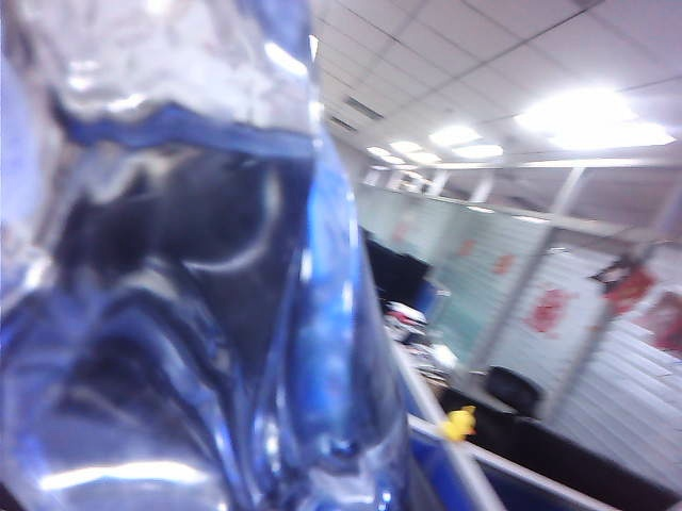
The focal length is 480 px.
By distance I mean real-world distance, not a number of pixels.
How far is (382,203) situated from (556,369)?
13.291ft

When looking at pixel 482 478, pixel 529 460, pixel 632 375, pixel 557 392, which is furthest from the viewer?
pixel 557 392

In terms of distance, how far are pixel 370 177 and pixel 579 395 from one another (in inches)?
179.67

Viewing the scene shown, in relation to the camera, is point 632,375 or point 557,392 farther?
point 557,392

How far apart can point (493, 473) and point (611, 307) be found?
3138 mm

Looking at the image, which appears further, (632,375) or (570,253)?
(570,253)

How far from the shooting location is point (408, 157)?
23.797 ft

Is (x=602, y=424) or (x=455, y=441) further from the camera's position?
(x=602, y=424)

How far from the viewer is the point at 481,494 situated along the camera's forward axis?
2.512ft

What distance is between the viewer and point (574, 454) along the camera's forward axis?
1.436 meters

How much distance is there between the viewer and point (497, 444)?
1.567 meters

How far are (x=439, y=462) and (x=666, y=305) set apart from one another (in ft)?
9.885

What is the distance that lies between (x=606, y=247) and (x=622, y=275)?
1.064 ft

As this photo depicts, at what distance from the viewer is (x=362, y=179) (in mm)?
7281

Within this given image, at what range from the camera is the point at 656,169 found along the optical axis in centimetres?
377.5

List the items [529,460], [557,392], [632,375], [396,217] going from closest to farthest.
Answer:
1. [529,460]
2. [632,375]
3. [557,392]
4. [396,217]

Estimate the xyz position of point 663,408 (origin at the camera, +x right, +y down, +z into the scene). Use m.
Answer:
(1.894, 0.925, 2.909)

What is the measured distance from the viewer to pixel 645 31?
311.9 cm

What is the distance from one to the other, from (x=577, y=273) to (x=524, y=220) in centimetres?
97.7

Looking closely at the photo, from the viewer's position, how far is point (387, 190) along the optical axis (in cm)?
724.3

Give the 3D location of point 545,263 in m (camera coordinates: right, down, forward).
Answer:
(1.778, 0.085, 4.365)

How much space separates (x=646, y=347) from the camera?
10.417 ft

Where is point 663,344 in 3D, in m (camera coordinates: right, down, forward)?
(2.003, 0.573, 3.081)
